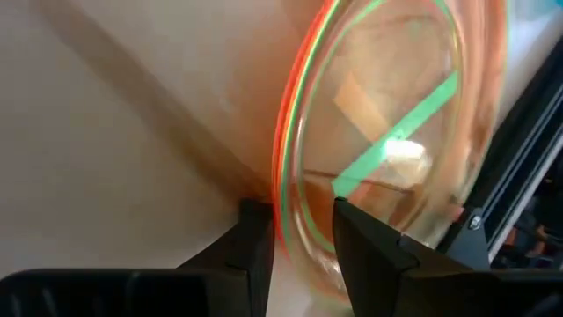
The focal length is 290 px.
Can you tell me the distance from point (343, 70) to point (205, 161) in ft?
0.20

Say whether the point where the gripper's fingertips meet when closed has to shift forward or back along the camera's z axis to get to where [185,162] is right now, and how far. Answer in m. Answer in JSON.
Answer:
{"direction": "back", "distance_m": 0.023}

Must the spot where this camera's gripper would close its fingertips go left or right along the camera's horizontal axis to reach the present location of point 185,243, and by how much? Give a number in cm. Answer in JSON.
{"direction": "left", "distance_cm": 4.1}

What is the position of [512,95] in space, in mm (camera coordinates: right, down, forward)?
(188, -52, 229)

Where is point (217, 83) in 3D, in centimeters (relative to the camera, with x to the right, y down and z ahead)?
(-1.8, -2.3, 8.5)

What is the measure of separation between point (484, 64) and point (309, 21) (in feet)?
0.45

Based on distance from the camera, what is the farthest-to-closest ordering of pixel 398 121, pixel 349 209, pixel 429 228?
pixel 429 228, pixel 398 121, pixel 349 209

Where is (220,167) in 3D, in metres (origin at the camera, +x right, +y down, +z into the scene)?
(-0.019, 0.002, 0.094)

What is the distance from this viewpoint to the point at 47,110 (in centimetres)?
6.4

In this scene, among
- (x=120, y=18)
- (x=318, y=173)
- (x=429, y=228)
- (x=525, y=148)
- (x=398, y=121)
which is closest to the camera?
(x=120, y=18)

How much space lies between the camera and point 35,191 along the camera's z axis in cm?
6.7

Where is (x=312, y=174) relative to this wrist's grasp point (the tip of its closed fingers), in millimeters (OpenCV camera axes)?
(3, -13, 4)

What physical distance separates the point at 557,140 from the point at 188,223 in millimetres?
349

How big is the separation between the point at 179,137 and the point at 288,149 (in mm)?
36

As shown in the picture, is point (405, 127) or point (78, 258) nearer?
point (78, 258)

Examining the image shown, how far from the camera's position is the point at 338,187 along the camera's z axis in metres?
0.13

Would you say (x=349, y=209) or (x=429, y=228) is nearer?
(x=349, y=209)

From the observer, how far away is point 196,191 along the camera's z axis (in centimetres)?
9.1

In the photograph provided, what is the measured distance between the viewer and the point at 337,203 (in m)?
0.10

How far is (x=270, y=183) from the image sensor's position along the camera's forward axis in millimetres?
107

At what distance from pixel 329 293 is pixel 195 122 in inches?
4.09

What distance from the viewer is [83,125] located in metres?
0.07

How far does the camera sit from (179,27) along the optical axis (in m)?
0.07

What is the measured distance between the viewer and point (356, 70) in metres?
0.11

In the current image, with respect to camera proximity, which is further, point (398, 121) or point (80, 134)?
point (398, 121)

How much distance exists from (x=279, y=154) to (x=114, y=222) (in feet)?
0.18

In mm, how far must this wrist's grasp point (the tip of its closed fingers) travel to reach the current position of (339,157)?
28
